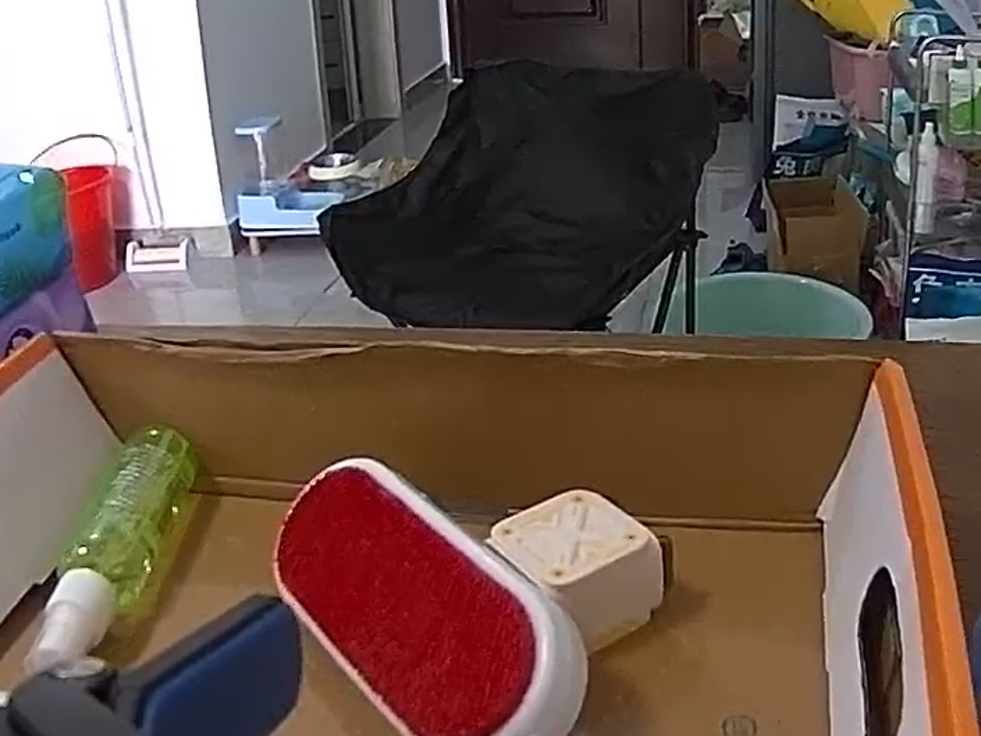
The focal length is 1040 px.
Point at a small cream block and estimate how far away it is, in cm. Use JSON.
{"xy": [579, 548], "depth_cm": 31.0}
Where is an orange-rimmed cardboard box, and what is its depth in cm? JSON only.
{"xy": [788, 724], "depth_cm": 28.6}
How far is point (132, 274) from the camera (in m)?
2.668
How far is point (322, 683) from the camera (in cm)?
30.1
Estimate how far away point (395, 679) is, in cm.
26.6
